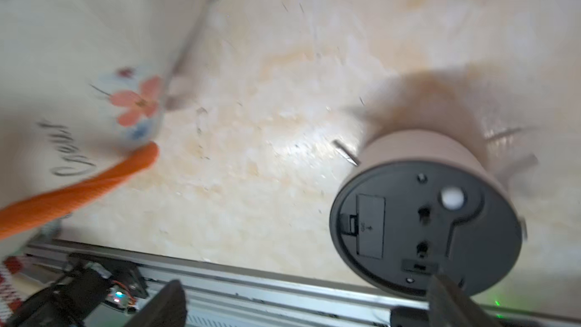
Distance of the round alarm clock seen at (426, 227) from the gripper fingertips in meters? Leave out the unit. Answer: 0.11
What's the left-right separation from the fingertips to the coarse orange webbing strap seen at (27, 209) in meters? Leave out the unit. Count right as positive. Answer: -0.15
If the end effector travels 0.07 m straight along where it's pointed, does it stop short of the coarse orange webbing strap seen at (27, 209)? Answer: no
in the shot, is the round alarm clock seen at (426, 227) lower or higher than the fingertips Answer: higher
